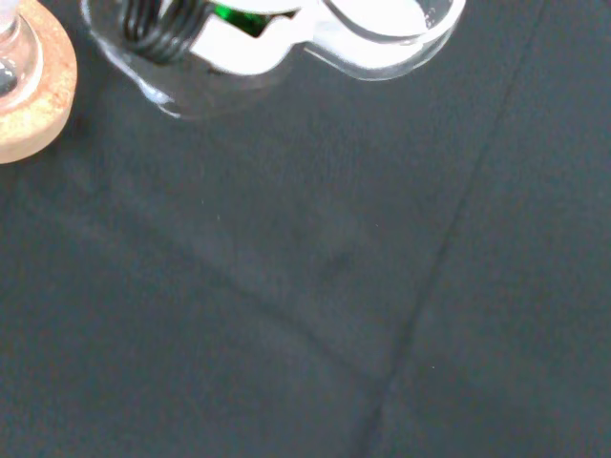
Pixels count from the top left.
Given the black cloth at (x=315, y=286) and the spot at pixel (x=503, y=250), the farther one from the lens is the spot at pixel (x=503, y=250).
As the crow flies, the spot at pixel (x=454, y=389) to the black cloth at (x=315, y=286) is 11.4 centimeters.
The distance separating the spot at pixel (x=514, y=14) and the spot at pixel (x=574, y=311) is roughly 23.5 centimeters.
